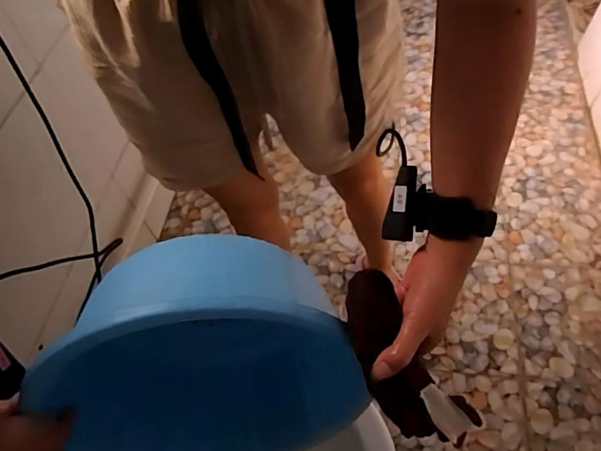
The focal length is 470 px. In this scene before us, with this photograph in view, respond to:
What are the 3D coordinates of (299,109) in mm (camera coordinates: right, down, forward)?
(0, -142, 585)

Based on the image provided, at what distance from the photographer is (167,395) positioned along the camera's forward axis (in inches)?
24.45

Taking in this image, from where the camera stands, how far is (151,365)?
2.040 ft

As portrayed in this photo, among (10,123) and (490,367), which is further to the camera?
(490,367)

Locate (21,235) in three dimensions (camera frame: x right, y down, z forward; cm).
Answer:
(-44.0, 1.6, 78.0)

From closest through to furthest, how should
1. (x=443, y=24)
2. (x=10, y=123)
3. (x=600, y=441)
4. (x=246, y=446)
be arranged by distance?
1. (x=443, y=24)
2. (x=246, y=446)
3. (x=10, y=123)
4. (x=600, y=441)

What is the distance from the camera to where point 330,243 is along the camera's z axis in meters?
1.36

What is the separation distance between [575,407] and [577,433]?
5.5cm

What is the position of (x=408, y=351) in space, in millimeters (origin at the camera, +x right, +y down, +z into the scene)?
(94, 108, 403)

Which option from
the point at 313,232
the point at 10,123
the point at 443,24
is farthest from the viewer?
the point at 313,232

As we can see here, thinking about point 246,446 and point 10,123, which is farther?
point 10,123

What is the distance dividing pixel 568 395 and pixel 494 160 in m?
0.92

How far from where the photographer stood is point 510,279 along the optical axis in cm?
122.6

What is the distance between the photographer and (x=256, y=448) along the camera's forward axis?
0.62 m

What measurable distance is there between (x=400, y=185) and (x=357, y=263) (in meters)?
0.89

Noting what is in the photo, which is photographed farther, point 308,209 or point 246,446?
point 308,209

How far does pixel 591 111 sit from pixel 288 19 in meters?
1.40

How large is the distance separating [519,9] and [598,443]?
40.25 inches

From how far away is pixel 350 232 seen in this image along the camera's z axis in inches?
54.36

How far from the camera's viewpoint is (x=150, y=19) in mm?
468

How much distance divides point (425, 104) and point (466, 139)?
130.3 centimetres

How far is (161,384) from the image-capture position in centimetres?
62.1

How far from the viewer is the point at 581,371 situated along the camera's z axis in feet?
3.51
